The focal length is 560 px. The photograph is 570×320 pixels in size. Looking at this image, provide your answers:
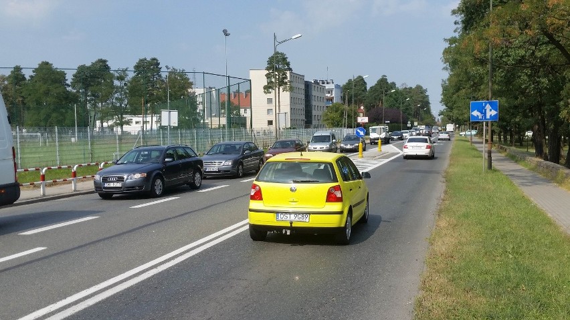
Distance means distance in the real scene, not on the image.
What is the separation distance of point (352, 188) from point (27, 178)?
16.7 metres

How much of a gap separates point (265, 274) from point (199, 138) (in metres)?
30.3

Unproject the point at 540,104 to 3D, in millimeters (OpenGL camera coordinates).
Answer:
(13683, 2977, -29828)

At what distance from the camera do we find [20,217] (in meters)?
12.6

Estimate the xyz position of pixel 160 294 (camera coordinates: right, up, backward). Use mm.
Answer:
(-1359, -1464, -6059)

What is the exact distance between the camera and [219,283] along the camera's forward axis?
6500mm

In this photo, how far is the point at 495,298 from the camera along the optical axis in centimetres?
550

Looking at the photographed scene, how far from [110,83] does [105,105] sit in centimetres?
156

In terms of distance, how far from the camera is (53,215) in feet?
41.9

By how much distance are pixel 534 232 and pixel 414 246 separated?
2.19m

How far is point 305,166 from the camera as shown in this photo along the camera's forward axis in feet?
29.7

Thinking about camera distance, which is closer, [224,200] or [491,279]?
[491,279]

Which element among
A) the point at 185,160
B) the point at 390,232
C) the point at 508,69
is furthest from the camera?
the point at 508,69

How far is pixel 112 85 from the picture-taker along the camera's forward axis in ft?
105

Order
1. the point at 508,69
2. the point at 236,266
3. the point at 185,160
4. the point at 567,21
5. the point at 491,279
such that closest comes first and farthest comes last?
the point at 491,279 → the point at 236,266 → the point at 567,21 → the point at 185,160 → the point at 508,69

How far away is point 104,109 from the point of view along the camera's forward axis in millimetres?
31422

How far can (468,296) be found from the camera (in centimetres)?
562

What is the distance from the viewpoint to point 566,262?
7043 millimetres

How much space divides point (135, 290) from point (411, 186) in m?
13.7

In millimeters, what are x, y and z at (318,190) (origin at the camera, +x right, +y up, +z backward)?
(512, -465, -8602)

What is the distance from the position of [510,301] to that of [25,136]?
2330 cm

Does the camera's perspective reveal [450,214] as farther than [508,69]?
No

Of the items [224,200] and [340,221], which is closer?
[340,221]
